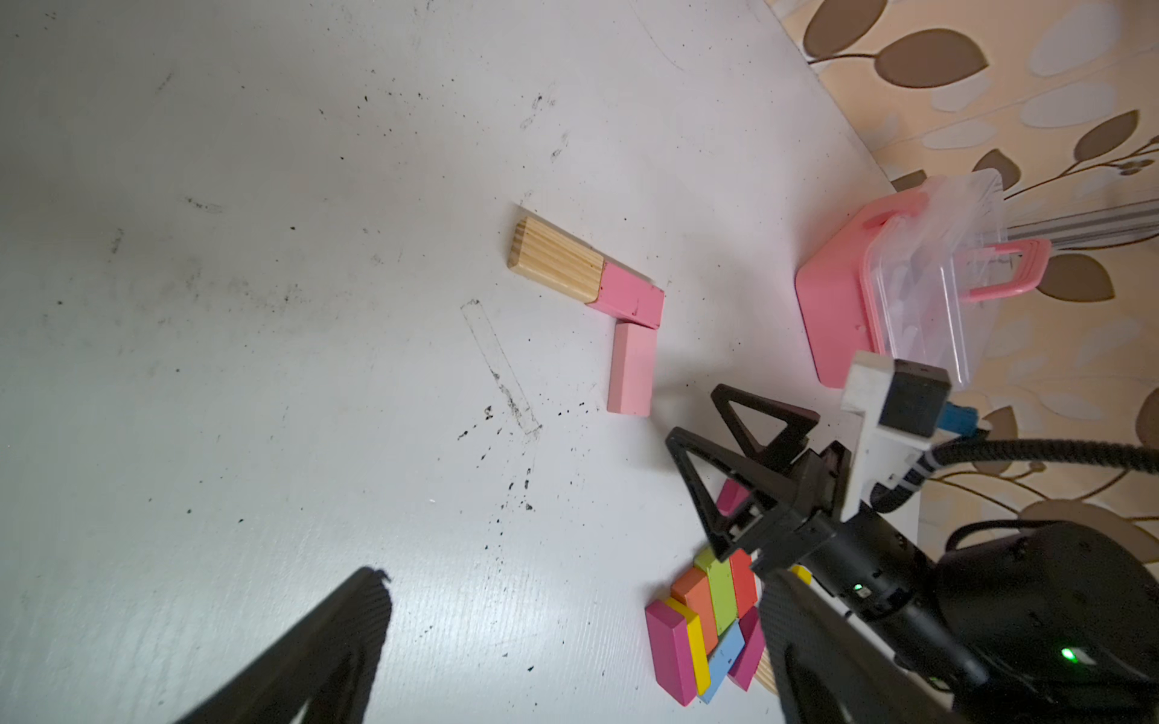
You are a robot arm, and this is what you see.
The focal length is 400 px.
length the wood block near (549, 257) please 6.1 centimeters
Width of the wood block near (549, 257) greater than 7 centimeters? (Y/N) N
Which one is less deep in the scene, the wood block near (549, 257) or the yellow block near (678, 607)? the wood block
